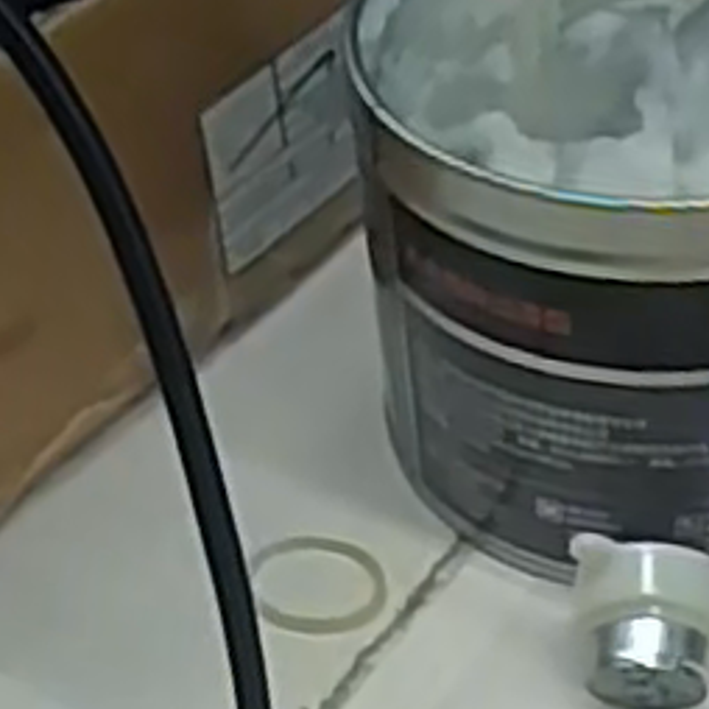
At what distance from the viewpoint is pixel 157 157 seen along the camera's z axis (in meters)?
0.403

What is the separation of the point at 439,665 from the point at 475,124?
133mm

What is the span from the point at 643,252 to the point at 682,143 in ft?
0.302

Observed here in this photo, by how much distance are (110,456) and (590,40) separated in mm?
152

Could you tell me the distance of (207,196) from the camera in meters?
0.422

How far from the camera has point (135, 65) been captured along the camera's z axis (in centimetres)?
38.8

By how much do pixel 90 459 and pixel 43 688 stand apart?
0.066 metres

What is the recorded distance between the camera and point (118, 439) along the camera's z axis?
1.403ft

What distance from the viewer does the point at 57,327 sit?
39.5cm

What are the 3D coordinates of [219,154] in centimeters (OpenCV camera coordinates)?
(-3.1, -4.6, 42.0)

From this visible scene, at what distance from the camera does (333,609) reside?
37.6 centimetres

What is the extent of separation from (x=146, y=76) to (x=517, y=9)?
0.090m

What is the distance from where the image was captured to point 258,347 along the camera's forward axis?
0.446 meters

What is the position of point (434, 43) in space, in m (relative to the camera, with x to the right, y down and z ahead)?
(0.019, -0.071, 0.414)

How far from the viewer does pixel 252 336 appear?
1.470 ft

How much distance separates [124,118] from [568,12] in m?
0.111

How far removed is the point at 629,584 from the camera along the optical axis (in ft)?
1.132

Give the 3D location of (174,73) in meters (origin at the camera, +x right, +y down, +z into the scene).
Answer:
(-0.039, -0.060, 0.398)
